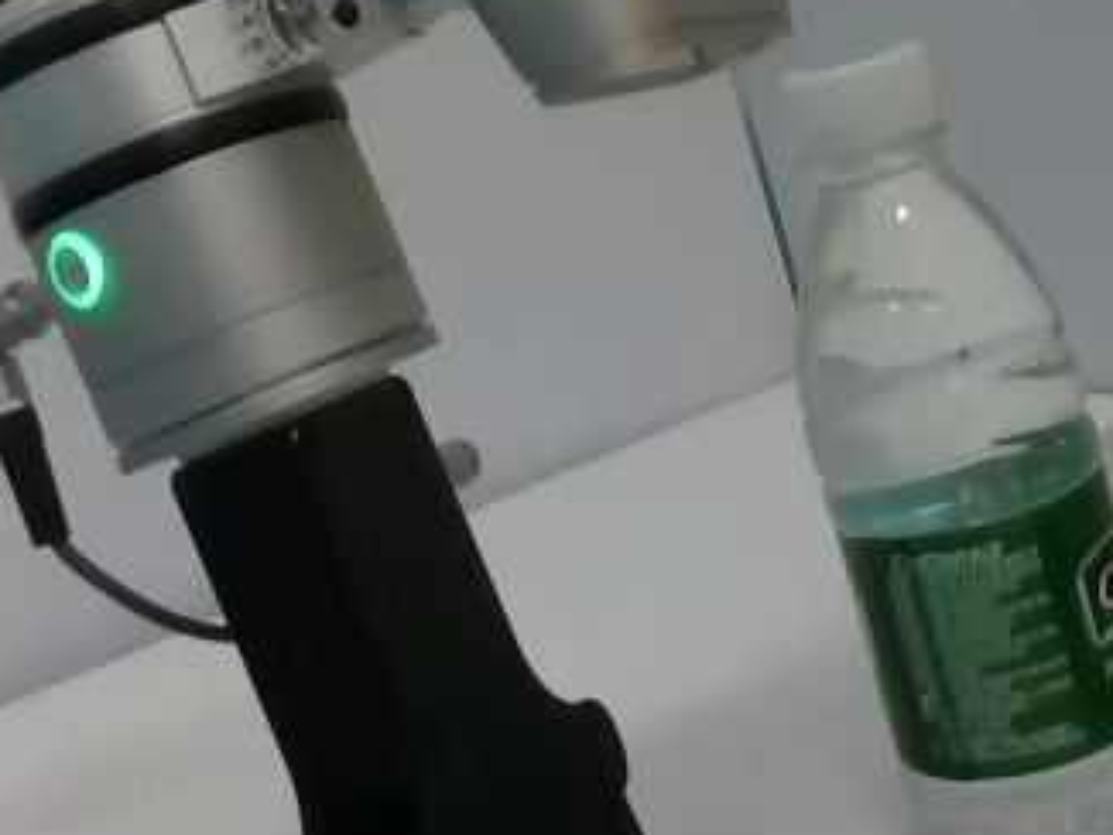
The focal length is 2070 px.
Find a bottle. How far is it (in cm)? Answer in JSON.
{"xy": [953, 432], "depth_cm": 41.8}
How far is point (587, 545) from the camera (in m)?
0.792
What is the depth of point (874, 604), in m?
0.433
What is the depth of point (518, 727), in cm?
35.7
